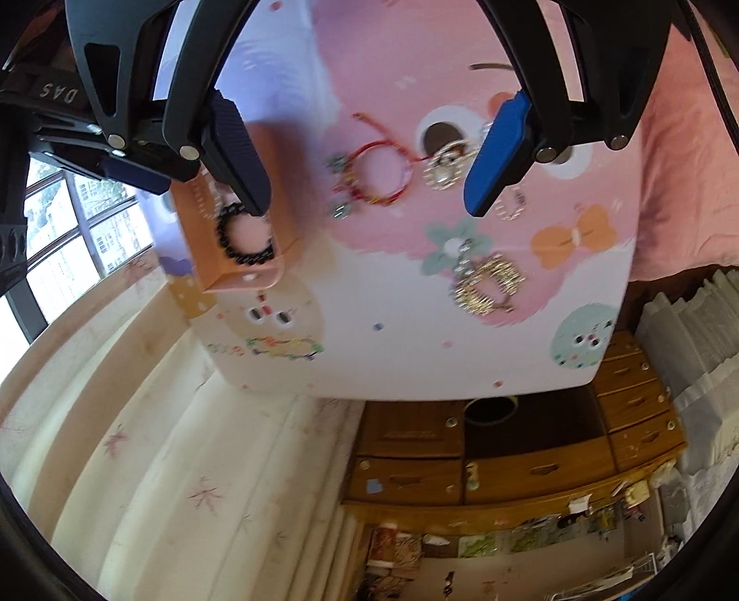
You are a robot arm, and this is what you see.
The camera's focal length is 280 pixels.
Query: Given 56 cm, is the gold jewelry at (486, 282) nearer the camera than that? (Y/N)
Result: Y.
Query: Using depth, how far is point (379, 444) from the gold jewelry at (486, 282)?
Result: 73.2 cm.
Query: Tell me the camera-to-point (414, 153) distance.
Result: 23.8 cm.
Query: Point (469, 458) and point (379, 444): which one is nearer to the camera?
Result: Point (469, 458).
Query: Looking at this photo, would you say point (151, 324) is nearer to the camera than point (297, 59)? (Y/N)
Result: N.
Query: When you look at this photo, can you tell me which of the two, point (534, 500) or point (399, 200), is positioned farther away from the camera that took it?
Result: Point (534, 500).
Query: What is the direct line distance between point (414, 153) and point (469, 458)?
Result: 82.2 cm.
